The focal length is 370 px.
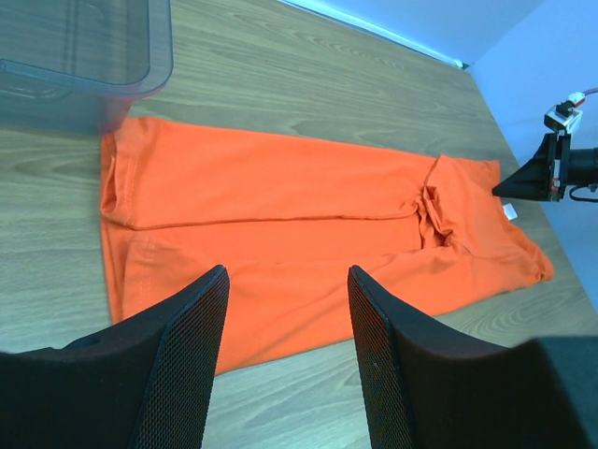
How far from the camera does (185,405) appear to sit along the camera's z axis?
0.319 ft

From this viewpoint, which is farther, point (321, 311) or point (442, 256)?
point (442, 256)

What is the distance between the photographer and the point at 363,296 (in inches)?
4.60

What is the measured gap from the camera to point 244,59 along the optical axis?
1.430ft

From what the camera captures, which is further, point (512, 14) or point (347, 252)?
point (512, 14)

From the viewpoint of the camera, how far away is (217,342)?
133 mm

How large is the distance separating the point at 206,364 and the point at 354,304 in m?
0.056

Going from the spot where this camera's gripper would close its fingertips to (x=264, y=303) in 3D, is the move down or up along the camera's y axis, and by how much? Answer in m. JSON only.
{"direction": "down", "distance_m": 0.047}

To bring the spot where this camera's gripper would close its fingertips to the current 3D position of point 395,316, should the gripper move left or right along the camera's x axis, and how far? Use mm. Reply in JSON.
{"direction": "right", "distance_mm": 30}

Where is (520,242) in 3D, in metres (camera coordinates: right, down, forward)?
(0.342, 0.020, 0.566)

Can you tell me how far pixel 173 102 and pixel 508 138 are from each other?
72.0 centimetres

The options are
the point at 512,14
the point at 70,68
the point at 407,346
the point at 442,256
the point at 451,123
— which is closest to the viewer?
the point at 407,346

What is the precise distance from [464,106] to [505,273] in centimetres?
38.2

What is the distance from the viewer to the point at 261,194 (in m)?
0.359

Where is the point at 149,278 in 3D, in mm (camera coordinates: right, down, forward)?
(-111, 35, 265)

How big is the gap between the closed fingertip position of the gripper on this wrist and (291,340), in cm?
17.8

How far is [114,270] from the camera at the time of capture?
0.263 metres

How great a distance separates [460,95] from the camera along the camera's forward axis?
2.416ft

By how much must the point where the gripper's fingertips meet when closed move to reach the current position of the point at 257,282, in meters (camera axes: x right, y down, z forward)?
(-0.033, 0.030, 0.167)

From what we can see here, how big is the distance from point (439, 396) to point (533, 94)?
2.911 ft

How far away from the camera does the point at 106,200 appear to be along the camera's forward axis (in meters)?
0.269

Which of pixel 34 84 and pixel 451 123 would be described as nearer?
pixel 34 84

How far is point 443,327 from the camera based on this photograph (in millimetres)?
85

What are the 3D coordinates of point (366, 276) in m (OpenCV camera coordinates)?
(0.023, 0.017, 0.131)

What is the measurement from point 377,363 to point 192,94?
0.352 m

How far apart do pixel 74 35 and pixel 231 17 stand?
197mm

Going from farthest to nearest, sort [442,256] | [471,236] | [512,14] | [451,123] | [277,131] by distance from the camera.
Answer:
[512,14] > [451,123] > [471,236] > [442,256] > [277,131]
